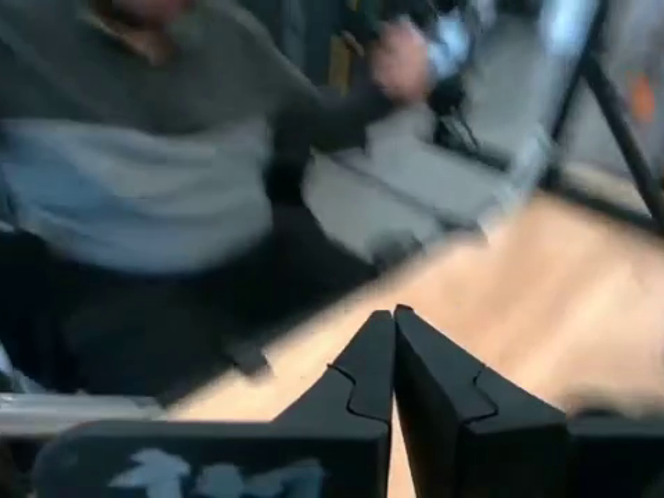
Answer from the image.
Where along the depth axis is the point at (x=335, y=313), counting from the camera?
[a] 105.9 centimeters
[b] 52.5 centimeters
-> b
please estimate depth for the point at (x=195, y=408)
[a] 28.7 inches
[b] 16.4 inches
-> b
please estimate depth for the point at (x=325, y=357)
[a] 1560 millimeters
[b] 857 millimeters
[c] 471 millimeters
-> c
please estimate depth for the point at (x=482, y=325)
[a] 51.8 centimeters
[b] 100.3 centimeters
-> a
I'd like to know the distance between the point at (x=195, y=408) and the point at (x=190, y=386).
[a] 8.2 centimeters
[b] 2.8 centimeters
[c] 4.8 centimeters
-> b
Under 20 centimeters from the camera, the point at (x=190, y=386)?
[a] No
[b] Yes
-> a
